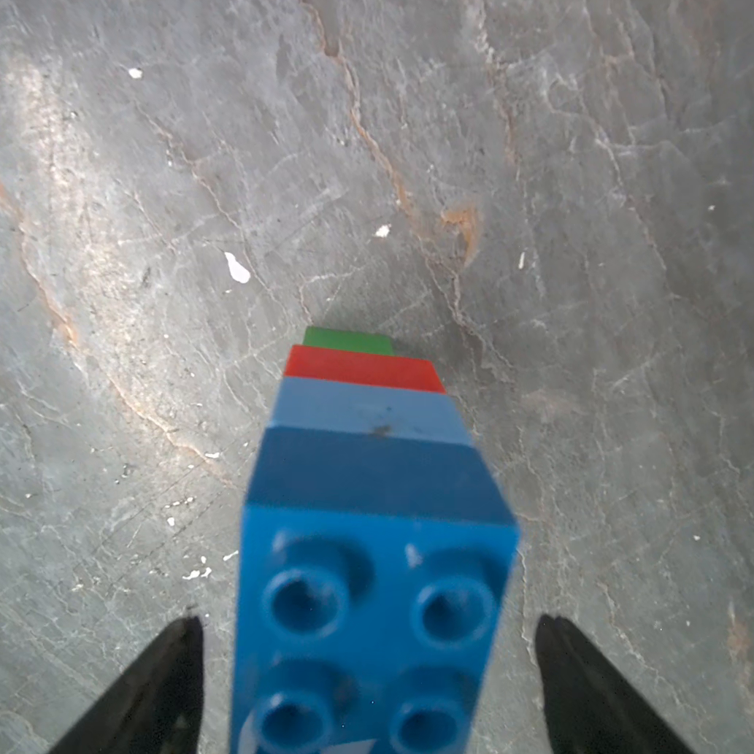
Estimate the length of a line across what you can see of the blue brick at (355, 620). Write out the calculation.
Physical size ≈ 3.0 cm
Edges: (238, 613), (494, 629)
Size in the image = √((494 - 238)² + (629 - 613)²) = 256 px
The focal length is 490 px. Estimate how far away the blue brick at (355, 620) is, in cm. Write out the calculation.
Depth = focal length · physical size / size in the image = 490 · 3.0 / 256 = 5.7 cm
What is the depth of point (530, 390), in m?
0.20
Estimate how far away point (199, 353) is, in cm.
18.6
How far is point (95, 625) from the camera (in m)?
0.22
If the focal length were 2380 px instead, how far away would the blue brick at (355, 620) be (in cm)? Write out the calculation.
Depth = focal length · physical size / size in the image = 2380 · 3.0 / 256 = 27.9 cm
